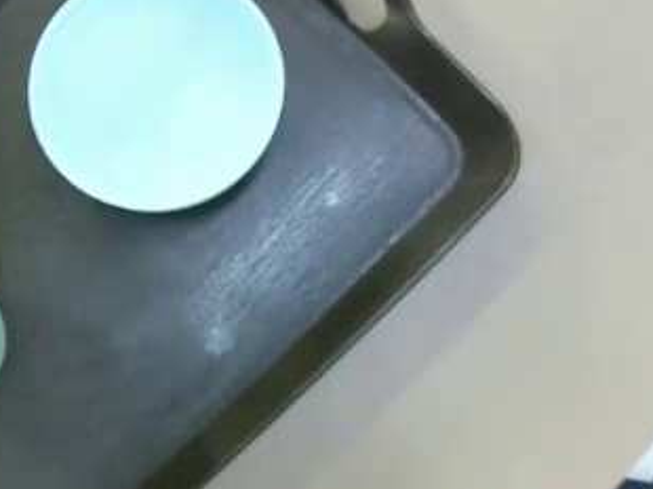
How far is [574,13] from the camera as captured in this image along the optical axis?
40.3 centimetres

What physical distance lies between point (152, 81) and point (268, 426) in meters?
0.165

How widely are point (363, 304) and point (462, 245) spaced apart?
0.209 feet

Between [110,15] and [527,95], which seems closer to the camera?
[110,15]

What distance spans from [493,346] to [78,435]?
0.702ft

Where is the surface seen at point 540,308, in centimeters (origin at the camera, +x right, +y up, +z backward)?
(11.2, -3.2, -38.7)

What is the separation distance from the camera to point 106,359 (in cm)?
36.3

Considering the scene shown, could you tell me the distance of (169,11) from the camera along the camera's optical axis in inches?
13.03

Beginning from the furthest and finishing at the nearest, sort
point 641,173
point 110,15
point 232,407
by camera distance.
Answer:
point 641,173
point 232,407
point 110,15

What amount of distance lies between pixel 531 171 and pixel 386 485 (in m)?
0.177

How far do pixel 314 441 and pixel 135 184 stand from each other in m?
0.155

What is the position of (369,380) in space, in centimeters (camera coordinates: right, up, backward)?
(2.2, -6.7, -37.8)

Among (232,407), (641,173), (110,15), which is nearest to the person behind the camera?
(110,15)

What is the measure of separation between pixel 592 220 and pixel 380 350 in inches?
5.25

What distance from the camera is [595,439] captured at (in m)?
0.384

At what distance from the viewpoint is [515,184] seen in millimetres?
392

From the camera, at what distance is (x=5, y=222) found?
0.366 m

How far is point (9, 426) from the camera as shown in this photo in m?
0.356

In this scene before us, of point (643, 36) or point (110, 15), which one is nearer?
point (110, 15)

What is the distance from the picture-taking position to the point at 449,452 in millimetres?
378

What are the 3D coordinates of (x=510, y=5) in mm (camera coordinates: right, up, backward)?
(104, 130, -401)

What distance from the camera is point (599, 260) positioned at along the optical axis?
1.286 ft

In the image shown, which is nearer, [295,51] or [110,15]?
[110,15]
